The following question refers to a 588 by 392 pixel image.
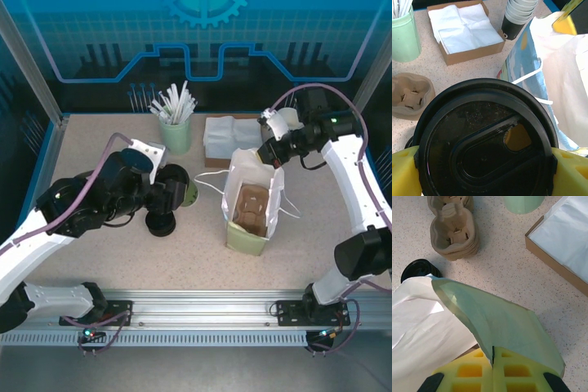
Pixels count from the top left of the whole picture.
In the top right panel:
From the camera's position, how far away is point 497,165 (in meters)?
0.086

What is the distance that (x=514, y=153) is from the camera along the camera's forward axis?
3.37 inches

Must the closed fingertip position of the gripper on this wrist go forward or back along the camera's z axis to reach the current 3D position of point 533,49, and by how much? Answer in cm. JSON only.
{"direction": "forward", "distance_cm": 15.1}

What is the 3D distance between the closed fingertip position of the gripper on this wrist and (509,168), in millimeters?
17

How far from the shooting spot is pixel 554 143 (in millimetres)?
91

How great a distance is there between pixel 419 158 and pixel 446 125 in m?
0.022

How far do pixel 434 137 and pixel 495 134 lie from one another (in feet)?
0.106

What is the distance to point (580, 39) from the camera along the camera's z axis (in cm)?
34.2

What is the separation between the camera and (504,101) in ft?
0.265

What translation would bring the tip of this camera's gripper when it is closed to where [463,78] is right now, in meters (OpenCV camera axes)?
(-0.083, -0.096, 0.413)

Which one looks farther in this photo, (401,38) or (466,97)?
(401,38)

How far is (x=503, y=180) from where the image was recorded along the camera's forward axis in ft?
0.262

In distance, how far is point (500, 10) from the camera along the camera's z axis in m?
0.675

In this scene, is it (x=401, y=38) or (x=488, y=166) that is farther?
(x=401, y=38)

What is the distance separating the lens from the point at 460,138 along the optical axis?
8.4 cm

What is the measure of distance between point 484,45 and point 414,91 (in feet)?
0.857

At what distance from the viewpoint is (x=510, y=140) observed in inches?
3.42

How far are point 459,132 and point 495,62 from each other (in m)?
0.498

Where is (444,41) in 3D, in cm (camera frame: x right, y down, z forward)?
(-14.3, -17.9, 49.2)

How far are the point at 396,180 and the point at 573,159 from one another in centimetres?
7.8

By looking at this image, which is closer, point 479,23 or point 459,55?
point 459,55

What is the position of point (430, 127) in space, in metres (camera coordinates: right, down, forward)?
(-0.030, 0.015, 0.079)

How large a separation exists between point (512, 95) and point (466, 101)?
2.5 centimetres

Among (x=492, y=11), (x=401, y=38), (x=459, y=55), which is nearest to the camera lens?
(x=401, y=38)

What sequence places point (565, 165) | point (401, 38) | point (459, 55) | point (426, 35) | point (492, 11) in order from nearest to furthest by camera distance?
point (565, 165) → point (401, 38) → point (459, 55) → point (426, 35) → point (492, 11)

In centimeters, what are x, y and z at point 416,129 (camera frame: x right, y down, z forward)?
(-4.2, 1.8, 8.9)

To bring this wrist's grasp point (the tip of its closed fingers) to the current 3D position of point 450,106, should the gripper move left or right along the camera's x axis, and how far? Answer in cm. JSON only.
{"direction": "left", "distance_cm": 1.7}
